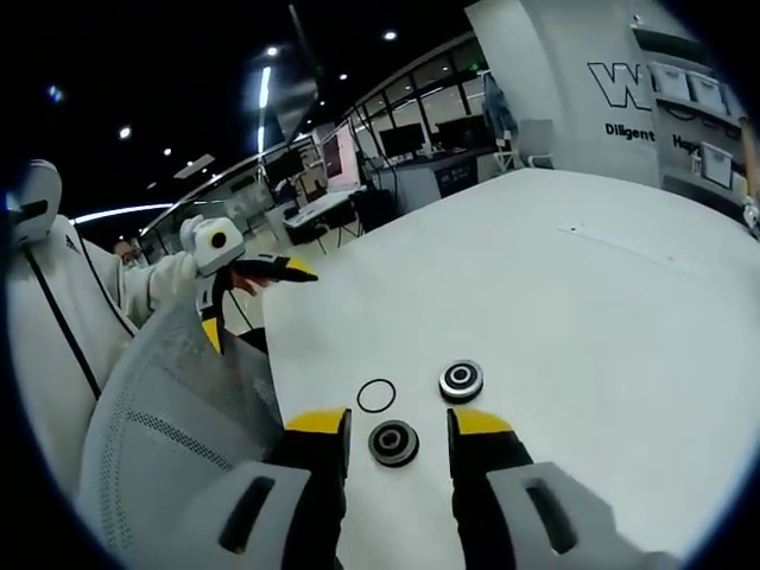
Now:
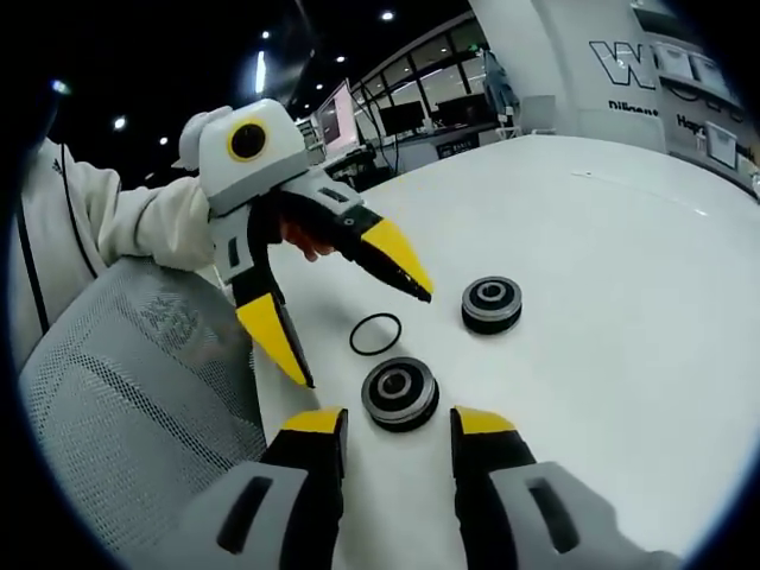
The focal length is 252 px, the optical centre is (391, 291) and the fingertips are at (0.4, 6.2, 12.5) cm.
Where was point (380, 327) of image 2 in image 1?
[379, 391]
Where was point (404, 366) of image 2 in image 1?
[396, 427]
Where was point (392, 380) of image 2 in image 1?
[388, 437]
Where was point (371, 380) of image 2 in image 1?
[374, 436]
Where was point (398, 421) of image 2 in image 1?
[392, 462]
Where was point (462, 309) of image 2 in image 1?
[439, 386]
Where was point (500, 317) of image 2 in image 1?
[467, 394]
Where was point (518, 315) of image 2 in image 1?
[481, 389]
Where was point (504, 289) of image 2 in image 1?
[469, 372]
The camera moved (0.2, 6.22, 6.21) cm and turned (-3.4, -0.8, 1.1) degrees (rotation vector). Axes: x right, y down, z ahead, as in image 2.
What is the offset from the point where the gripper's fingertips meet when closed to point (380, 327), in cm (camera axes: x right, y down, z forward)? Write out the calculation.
Same point in image 1: (379, 391)
Lens distortion: too large to triangulate
Estimated depth ≈ 20.0 cm
Right of the camera = (x - centre x) * depth / focal length = (380 - 391) * 20.0 / 252 = -0.9 cm
Down from the camera = (y - centre y) * depth / focal length = (327 - 291) * 20.0 / 252 = 2.9 cm
Offset = (right, down, depth) - fingertips = (-0.9, 2.9, 20.0) - (0.4, 6.2, 12.5) = (-1.3, -3.3, 7.5) cm
Would the fingertips close on that exact spot? no
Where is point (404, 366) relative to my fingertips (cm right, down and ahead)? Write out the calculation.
Same point in image 1: (396, 427)
Lens distortion: too large to triangulate
Estimated depth ≈ 13.8 cm
Right of the camera = (x - centre x) * depth / focal length = (404 - 391) * 13.8 / 252 = 0.7 cm
Down from the camera = (y - centre y) * depth / focal length = (366 - 291) * 13.8 / 252 = 4.1 cm
Offset = (right, down, depth) - fingertips = (0.7, 4.1, 13.8) - (0.4, 6.2, 12.5) = (0.3, -2.1, 1.3) cm
Would the fingertips close on that exact spot? no
